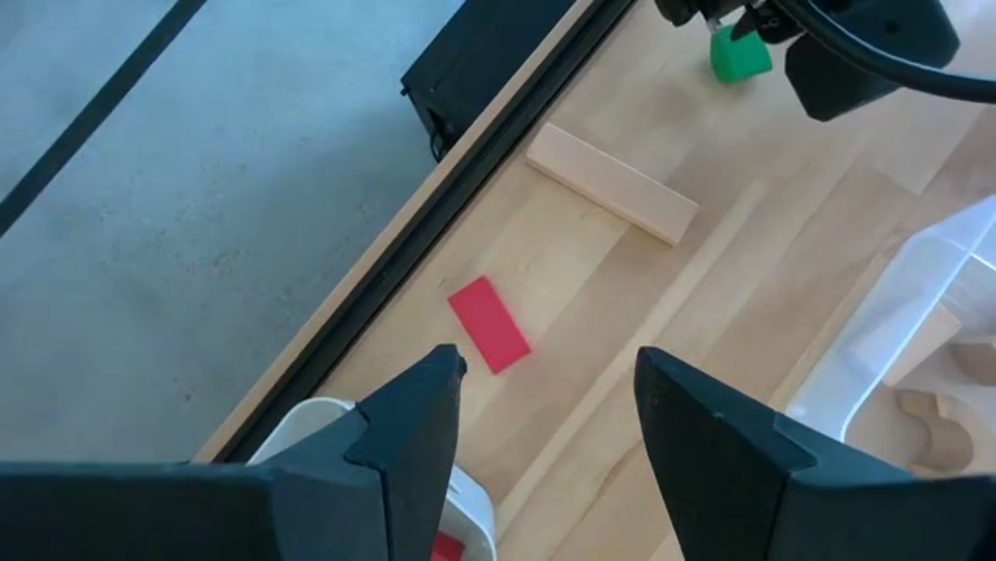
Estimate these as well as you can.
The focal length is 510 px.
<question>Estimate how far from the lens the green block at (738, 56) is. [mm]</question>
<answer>347</answer>
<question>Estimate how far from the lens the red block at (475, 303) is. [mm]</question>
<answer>340</answer>
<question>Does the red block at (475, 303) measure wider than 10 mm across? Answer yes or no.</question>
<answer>yes</answer>
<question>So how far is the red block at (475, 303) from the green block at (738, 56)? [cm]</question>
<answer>25.0</answer>
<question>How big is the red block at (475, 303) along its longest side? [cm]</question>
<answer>5.8</answer>
